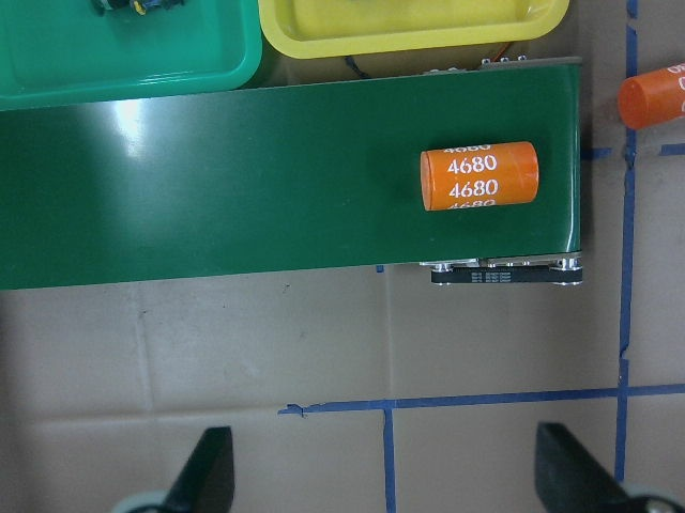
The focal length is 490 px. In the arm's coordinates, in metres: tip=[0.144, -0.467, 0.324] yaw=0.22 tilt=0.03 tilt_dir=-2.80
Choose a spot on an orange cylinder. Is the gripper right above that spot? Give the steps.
Orange cylinder: pixel (486, 175)
Where the gripper would land: (367, 283)
Offset right in the picture ≈ 0.088 m
Offset up in the picture ≈ 0.097 m
Picture right, in the arm's axes = (cos(yaw), sin(yaw)) = (cos(0.22), sin(0.22)) = (0.976, 0.218)
Picture up, in the arm's axes = (-sin(yaw), cos(yaw)) = (-0.218, 0.976)
Move = offset right * picture right + offset up * picture up = 0.088 * (0.976, 0.218) + 0.097 * (-0.218, 0.976) = (0.065, 0.114) m
Target = tip + move = (0.144, -0.467) + (0.065, 0.114) = (0.209, -0.353) m
Distance to move = sqrt(0.065^2 + 0.114^2) = 0.131 m
Lined up (within 0.02 m)? 0.131 >= 0.02, so no
